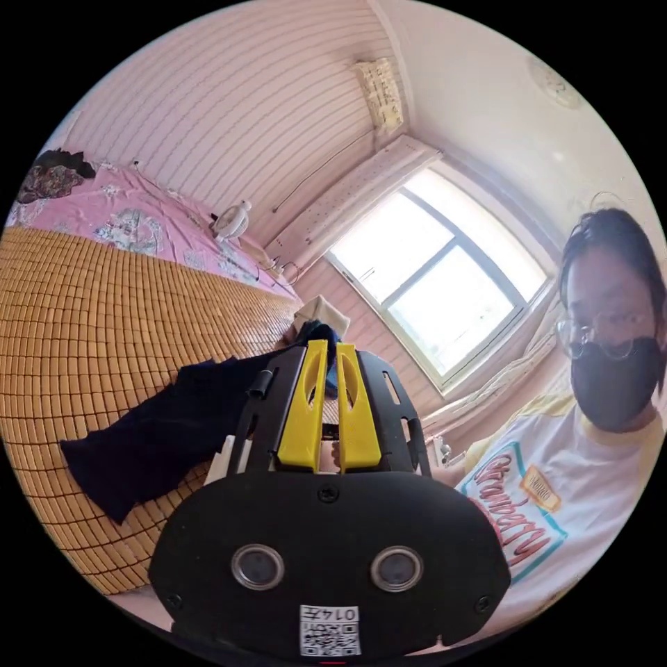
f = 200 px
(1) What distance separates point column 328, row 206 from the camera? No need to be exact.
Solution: 1.9 metres.
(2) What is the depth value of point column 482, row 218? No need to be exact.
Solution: 1.6 metres.
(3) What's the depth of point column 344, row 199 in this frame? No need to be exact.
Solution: 1.9 metres.
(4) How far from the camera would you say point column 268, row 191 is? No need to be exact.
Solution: 1.5 metres.
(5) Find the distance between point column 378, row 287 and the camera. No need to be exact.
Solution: 2.0 metres.
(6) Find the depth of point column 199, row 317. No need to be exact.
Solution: 0.5 metres.
